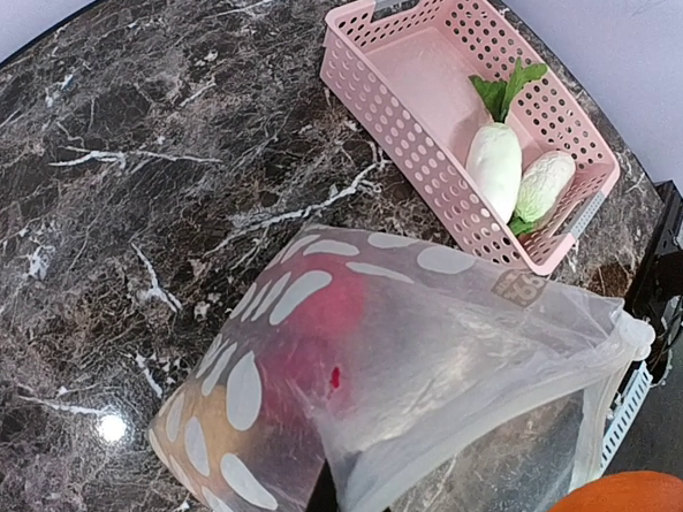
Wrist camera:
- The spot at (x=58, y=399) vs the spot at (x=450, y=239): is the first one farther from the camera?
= No.
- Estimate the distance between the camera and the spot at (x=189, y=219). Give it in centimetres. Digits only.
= 31.9
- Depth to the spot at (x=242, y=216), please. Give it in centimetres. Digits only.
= 33.1
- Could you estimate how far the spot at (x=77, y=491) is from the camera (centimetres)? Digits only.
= 24.1
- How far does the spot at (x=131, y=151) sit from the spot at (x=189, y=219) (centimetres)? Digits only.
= 8.9
